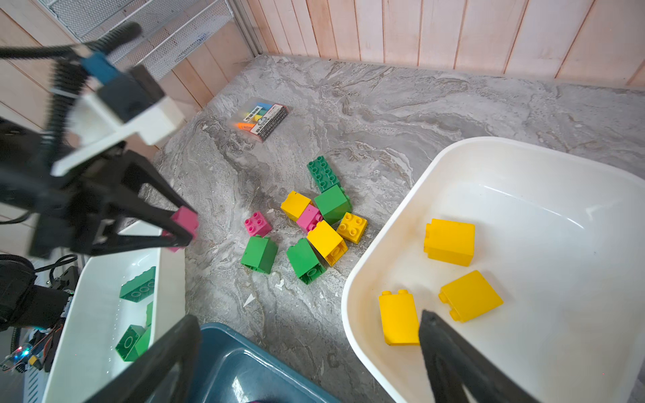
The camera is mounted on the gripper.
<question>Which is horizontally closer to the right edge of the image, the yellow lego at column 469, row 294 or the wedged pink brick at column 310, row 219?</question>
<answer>the yellow lego</answer>
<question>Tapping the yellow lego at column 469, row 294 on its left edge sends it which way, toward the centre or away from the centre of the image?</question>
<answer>away from the centre</answer>
